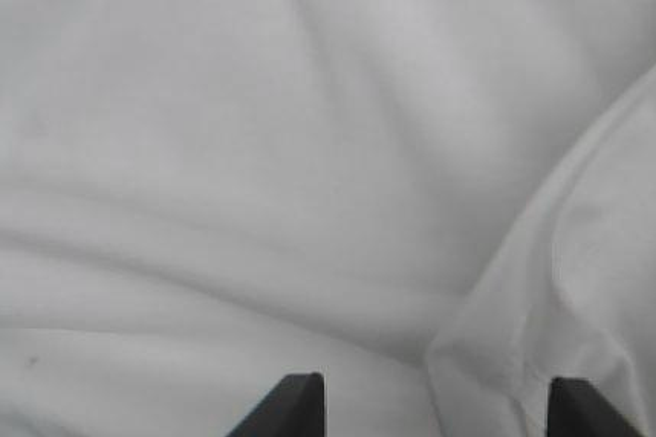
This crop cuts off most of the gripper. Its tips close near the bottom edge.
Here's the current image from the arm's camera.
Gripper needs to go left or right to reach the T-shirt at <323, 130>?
The answer is left.

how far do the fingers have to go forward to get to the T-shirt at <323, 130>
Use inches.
1.8 in in the pointing direction.

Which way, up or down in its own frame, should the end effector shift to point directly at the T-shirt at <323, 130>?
The gripper should go up.

